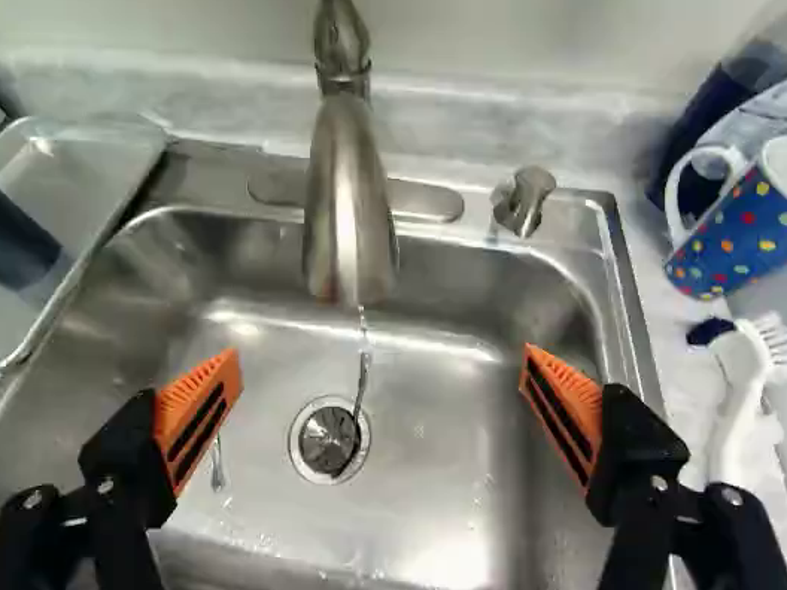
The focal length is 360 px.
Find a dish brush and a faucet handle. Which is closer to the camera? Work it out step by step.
Dish brush: pixel (759, 355), depth ≈ 28.7 cm
Faucet handle: pixel (517, 210), depth ≈ 39.4 cm
Comparison: 28.7 < 39.4
Closer to the camera: dish brush
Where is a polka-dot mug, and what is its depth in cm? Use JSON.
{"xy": [775, 210], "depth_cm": 25.6}
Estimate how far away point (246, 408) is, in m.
0.51
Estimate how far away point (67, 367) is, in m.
0.38
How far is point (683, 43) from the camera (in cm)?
33.8
